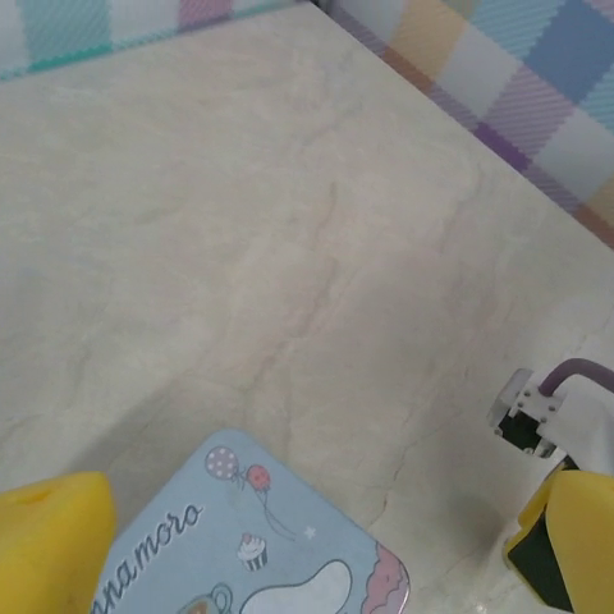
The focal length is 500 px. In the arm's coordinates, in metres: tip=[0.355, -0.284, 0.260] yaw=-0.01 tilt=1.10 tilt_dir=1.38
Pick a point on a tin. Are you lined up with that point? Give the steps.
Tin: pixel (270, 551)
Spot straight below the gripper: (210, 593)
Error right in the image ≈ 0.026 m
Error up in the image ≈ 0.017 m
Image right, in the arm's axes = (cos(yaw), sin(yaw)) = (cos(-0.01), sin(-0.01)) = (1.000, -0.010)
Image up, in the arm's axes = (-sin(yaw), cos(yaw)) = (0.010, 1.000)
Move = error right * image right + error up * image up = 0.026 * (1.000, -0.010) + 0.017 * (0.010, 1.000) = (0.026, 0.017) m
Target = tip + move = (0.355, -0.284) + (0.026, 0.017) = (0.381, -0.267) m
Distance to move = sqrt(0.026^2 + 0.017^2) = 0.031 m
Lined up (within 0.02 m)? 0.031 >= 0.02, so no
